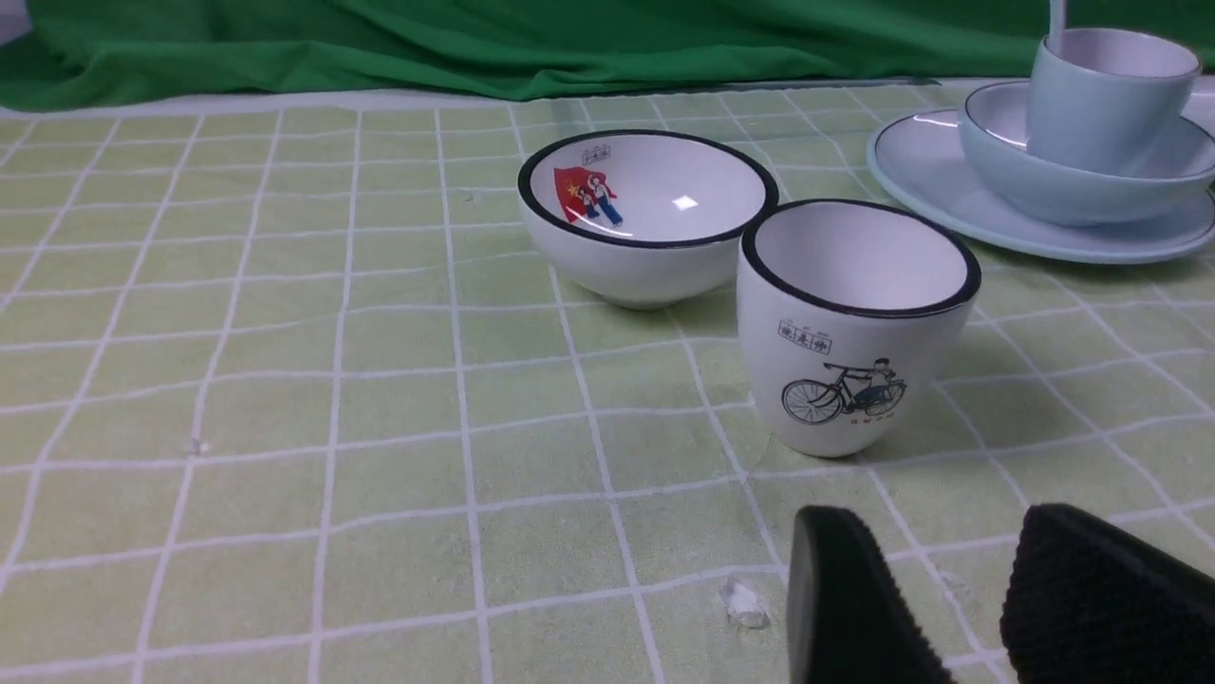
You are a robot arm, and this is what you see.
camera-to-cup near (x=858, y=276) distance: 322 mm
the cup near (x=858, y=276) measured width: 69 mm
